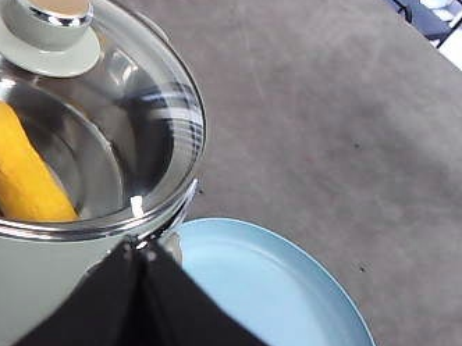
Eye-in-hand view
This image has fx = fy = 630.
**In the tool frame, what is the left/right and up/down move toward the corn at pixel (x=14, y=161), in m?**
left by 0.080 / down by 0.092

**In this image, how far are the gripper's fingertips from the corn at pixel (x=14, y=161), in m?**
0.287

